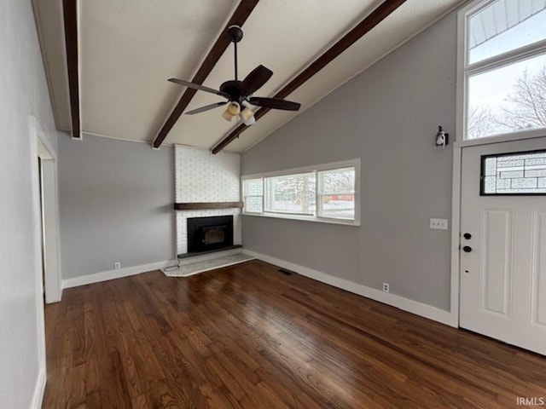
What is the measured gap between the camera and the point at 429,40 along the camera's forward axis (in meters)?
2.74

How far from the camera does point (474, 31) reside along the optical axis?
2.52 m

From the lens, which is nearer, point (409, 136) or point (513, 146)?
point (513, 146)

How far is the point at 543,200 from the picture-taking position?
212cm

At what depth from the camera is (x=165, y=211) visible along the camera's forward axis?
15.9ft

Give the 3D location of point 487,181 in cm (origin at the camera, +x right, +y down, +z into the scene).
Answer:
(222, -23, 242)

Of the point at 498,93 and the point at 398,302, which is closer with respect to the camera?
the point at 498,93

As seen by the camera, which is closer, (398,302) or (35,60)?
(35,60)

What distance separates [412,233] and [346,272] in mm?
1164

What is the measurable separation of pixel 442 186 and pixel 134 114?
14.5 feet

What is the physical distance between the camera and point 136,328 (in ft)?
8.70

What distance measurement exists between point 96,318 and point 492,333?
4455mm

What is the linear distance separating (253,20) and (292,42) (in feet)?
1.79

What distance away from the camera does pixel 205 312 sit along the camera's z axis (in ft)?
9.91

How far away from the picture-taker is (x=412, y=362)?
2.09 m

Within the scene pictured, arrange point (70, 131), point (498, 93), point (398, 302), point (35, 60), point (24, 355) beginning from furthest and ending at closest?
point (70, 131), point (398, 302), point (498, 93), point (35, 60), point (24, 355)

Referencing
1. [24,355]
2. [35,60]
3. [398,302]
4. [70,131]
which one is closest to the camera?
[24,355]

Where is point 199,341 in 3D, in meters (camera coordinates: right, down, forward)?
(-0.76, 1.42, 2.42)

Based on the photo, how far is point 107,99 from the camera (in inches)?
128

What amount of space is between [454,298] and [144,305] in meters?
3.87

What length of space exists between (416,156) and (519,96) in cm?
98

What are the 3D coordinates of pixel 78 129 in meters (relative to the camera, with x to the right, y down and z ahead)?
(-3.03, -1.18, 3.65)

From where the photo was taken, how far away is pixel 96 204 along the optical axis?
4074 millimetres
